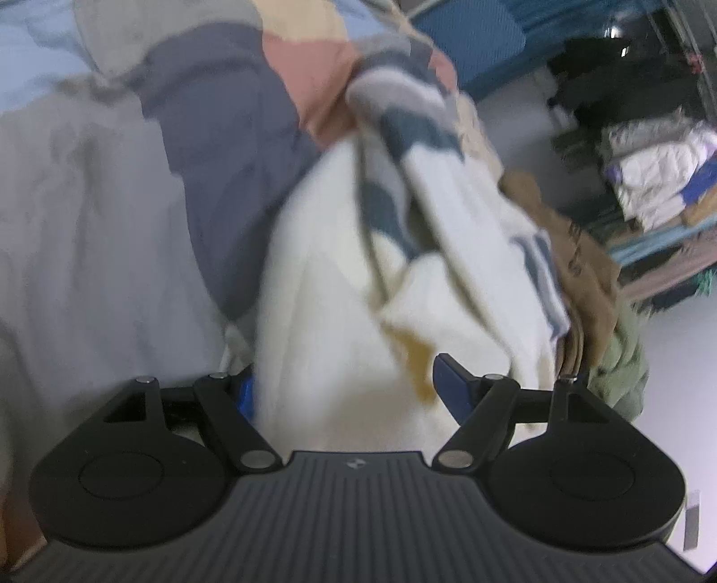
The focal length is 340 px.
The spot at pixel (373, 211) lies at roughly 242 mm from the camera.
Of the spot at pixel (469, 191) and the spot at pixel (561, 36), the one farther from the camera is the spot at pixel (561, 36).
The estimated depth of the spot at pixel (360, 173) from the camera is 251 mm.
